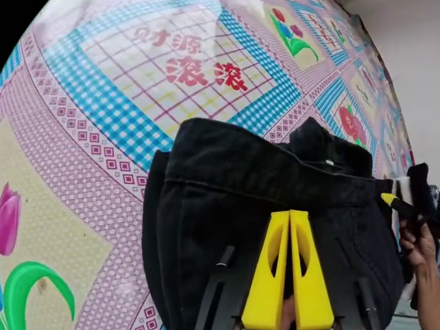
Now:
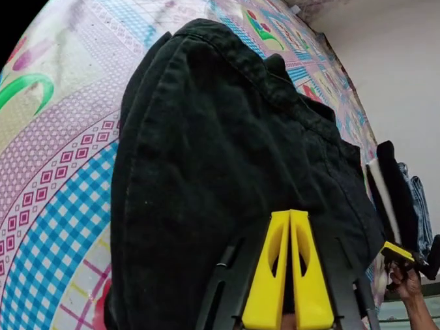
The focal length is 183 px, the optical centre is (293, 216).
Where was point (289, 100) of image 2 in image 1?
[325, 189]
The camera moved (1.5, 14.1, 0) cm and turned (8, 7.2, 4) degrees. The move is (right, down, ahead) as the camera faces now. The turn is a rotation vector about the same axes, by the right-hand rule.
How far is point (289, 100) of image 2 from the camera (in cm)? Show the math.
Match in image 1: (325, 189)
Lens distortion: too large to triangulate
Depth by eye ≈ 20.3 cm
